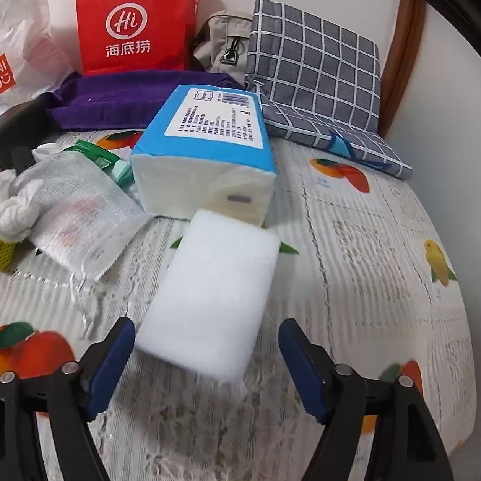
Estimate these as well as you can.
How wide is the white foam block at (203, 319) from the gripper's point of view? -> About 5.4 centimetres.
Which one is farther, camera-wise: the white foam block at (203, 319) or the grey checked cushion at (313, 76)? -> It would be the grey checked cushion.
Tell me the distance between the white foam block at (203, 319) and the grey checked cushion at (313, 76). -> Around 42.1 centimetres.
